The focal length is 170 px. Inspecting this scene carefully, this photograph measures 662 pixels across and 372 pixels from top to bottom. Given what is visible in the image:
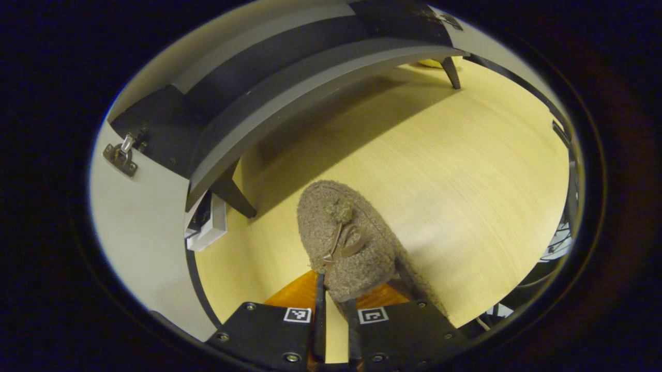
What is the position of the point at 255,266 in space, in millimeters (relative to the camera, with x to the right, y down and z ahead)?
(-116, 137, 206)

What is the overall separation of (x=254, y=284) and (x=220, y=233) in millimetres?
147

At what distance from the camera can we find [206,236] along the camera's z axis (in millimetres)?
260

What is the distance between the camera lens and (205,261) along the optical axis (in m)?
0.27

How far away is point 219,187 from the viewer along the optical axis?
186 mm

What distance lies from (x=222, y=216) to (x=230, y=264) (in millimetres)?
118

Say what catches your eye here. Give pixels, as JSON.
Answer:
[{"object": "brown fuzzy shoe", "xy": [343, 243]}, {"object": "wooden floor", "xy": [465, 170]}]

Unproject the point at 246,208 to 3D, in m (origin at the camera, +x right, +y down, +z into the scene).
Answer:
(-0.135, 0.037, 0.236)

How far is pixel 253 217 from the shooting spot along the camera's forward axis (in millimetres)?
253

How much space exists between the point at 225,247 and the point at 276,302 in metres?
0.26

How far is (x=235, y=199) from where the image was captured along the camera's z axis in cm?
21.3

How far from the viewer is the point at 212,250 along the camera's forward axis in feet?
0.87

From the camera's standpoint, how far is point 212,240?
0.28 meters

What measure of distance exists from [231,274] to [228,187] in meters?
0.18

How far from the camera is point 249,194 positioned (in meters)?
0.28
